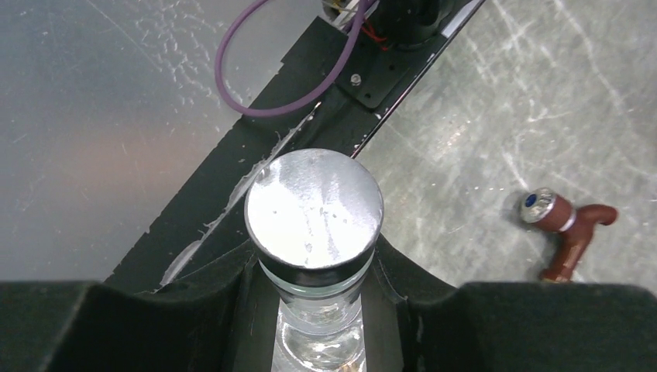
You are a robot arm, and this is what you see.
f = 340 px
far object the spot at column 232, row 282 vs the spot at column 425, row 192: spot at column 425, row 192
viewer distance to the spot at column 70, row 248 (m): 0.352
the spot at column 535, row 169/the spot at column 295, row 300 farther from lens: spot at column 535, row 169
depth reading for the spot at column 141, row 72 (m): 0.368
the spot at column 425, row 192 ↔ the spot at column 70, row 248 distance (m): 0.380
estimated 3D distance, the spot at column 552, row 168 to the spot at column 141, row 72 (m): 0.453
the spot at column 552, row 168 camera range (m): 0.347
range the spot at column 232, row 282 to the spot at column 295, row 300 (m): 0.028
